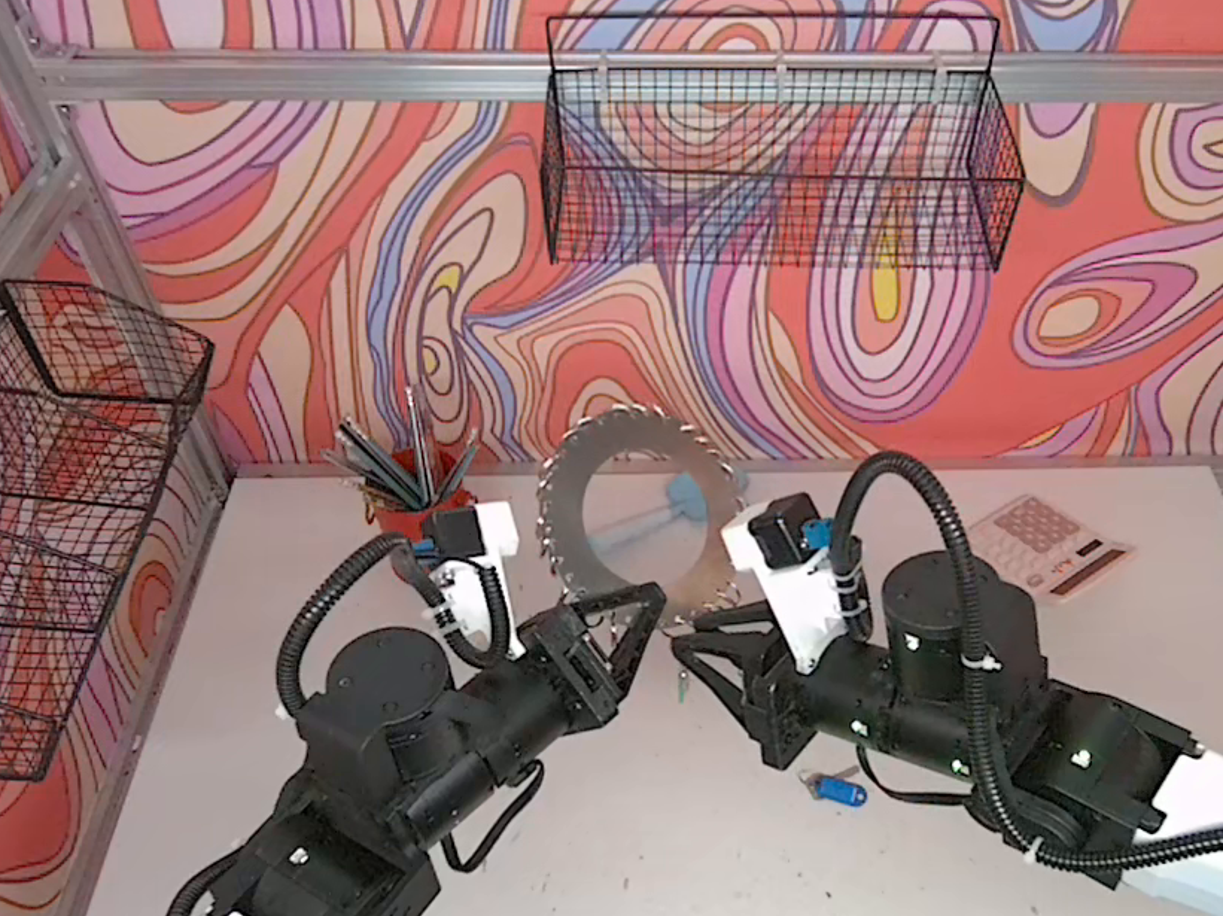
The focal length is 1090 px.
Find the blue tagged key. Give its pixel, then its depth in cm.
(823, 787), 97.9 cm
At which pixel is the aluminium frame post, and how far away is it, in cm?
(48, 79), 90.9 cm
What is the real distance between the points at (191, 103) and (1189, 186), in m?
0.92
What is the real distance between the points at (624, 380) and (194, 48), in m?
0.50
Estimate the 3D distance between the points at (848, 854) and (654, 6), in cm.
73.6
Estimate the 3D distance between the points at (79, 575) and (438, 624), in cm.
30.0
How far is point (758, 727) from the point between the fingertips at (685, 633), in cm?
8.8
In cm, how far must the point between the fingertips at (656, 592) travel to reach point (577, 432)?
10.9
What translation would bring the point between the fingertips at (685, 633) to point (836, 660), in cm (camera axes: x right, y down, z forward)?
8.4, 1.0, -8.2
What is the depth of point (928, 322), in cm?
115.9
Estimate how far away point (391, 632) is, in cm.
52.9
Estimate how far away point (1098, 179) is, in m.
1.04
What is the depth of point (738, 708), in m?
0.65
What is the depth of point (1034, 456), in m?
1.29
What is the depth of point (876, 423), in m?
1.25
